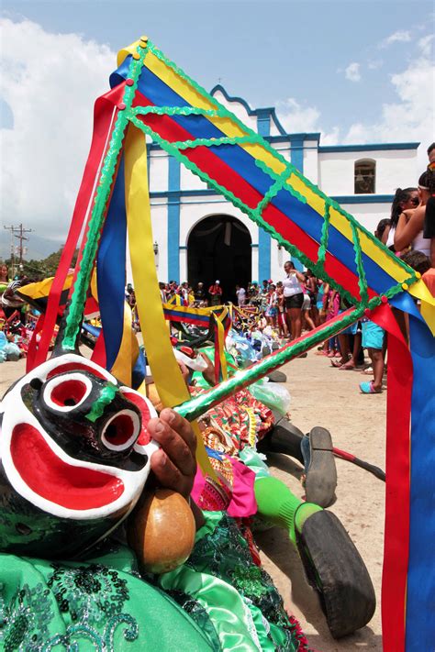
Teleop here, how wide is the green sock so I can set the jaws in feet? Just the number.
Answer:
0.3
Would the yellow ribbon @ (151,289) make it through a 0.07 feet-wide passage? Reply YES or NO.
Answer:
NO.
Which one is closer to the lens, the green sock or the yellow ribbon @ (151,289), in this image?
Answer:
yellow ribbon
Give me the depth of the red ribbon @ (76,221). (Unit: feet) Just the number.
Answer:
4.0
